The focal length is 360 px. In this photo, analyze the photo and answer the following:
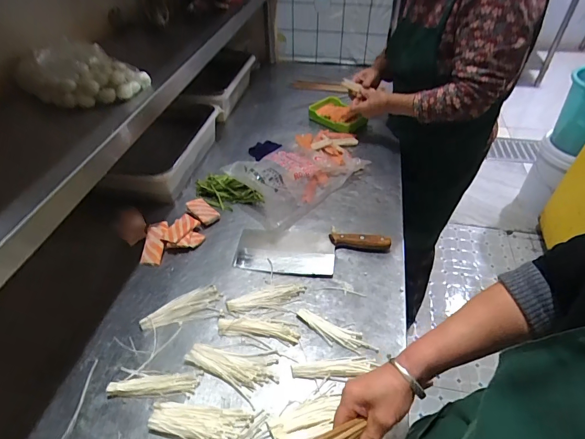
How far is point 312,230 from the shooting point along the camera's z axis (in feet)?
2.690

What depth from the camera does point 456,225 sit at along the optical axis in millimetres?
1848

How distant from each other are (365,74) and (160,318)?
829 mm

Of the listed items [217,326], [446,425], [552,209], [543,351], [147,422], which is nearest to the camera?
[543,351]

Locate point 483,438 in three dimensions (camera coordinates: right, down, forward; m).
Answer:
(0.151, 0.173, 0.287)

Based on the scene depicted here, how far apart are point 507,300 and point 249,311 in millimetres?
417

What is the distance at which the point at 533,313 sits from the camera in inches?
15.90

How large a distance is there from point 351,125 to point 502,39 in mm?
432

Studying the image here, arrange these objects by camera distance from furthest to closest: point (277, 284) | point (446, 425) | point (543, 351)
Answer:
point (277, 284), point (446, 425), point (543, 351)

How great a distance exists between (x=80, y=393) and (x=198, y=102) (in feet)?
2.624

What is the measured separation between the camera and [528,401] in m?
0.272

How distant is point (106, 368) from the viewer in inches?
23.57

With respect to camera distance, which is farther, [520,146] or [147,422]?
[520,146]

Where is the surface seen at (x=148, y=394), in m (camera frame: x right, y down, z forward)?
(-0.222, 0.270, 0.561)

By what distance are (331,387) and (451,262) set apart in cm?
133.5

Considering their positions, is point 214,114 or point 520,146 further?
point 520,146

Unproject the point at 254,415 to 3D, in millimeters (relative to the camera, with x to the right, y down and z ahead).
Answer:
(-58, 295, 548)

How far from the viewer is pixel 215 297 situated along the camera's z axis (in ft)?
2.270

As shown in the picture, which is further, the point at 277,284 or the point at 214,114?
the point at 214,114

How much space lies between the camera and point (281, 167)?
85.9 centimetres

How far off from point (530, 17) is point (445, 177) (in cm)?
41.2

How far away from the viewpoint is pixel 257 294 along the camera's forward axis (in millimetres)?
686

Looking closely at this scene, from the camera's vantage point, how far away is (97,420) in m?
0.544
